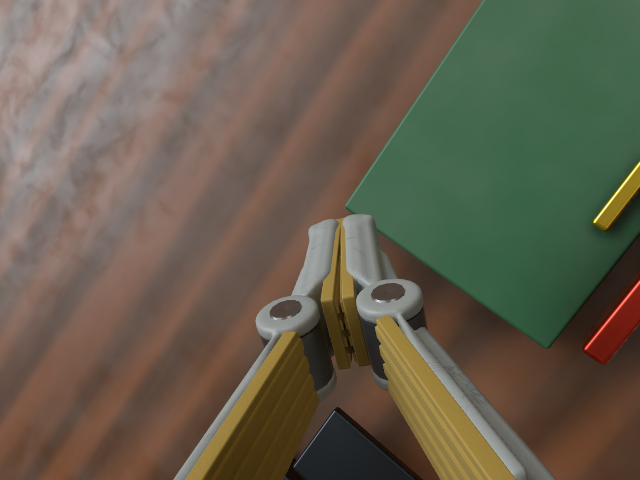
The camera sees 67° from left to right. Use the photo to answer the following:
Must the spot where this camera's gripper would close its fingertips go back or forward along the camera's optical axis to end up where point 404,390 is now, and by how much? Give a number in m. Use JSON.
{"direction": "back", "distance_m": 0.067}

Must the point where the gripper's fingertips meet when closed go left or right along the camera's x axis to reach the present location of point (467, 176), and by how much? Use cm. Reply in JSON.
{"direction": "right", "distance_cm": 6.2}

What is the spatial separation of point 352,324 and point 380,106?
0.215 metres

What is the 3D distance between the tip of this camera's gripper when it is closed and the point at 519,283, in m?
0.101

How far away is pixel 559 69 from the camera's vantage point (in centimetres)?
22.4

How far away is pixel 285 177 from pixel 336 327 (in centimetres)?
21.4

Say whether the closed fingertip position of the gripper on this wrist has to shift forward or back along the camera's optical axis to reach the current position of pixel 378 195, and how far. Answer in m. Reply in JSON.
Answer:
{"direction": "forward", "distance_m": 0.076}

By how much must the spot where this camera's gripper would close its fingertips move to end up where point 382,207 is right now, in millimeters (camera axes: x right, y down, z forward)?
(22, -25, 75)

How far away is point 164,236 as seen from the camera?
364 mm

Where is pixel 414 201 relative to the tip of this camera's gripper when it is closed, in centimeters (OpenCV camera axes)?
(3.8, -2.8, 7.0)

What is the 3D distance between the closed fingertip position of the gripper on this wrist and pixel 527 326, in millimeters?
107

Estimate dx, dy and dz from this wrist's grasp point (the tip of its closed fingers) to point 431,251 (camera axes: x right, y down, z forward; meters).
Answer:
(0.046, -0.003, 0.067)

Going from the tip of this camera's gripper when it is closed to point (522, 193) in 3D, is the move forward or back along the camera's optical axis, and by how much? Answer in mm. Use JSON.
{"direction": "forward", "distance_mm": 55}

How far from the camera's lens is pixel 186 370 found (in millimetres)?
353

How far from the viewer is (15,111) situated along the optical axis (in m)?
0.418

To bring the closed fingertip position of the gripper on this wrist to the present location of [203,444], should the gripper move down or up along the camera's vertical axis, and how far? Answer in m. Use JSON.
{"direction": "down", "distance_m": 0.030}

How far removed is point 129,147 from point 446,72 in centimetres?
25.3

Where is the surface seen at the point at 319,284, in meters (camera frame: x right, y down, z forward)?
(0.000, 0.013, 0.138)

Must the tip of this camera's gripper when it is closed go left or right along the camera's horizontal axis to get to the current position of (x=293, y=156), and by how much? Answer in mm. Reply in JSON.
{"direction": "left", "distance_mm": 28}

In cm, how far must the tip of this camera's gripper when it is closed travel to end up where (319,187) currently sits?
16.0
